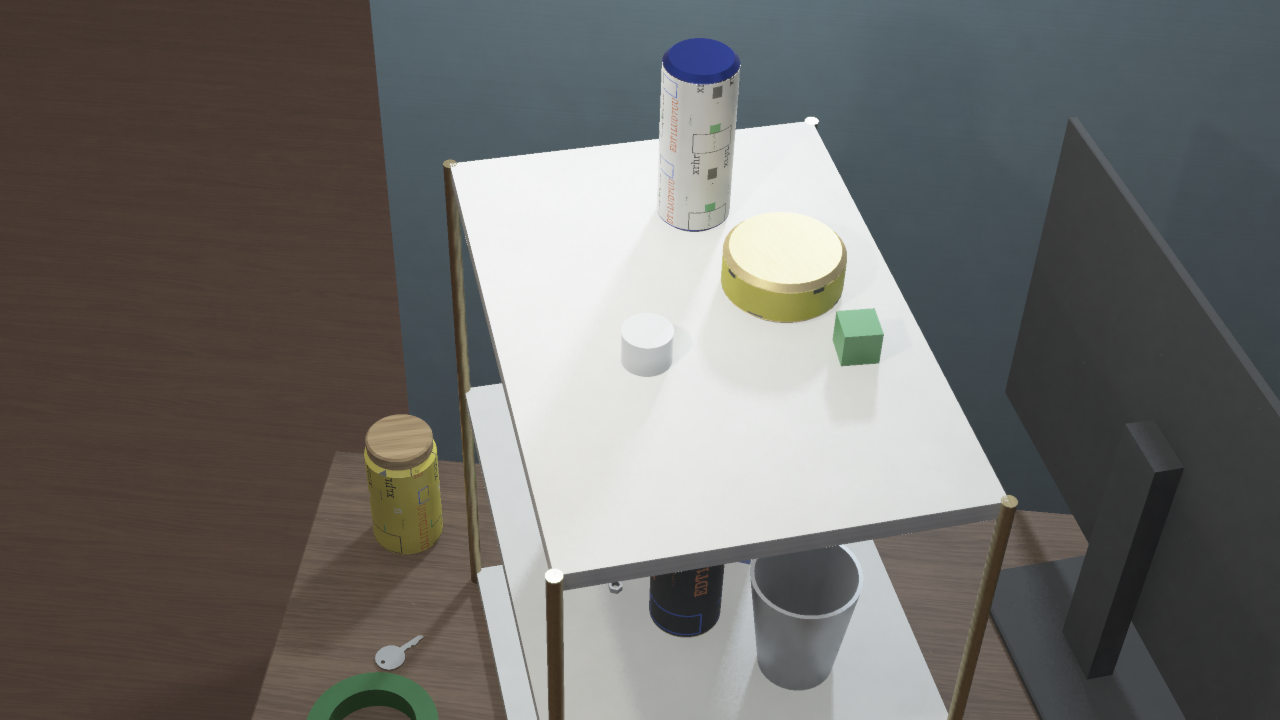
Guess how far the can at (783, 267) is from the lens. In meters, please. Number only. 1.16
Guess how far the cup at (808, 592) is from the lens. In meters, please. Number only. 1.25
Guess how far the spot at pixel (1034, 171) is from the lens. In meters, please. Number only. 1.85
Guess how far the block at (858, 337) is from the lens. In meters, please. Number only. 1.13
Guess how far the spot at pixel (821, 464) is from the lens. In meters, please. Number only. 1.08
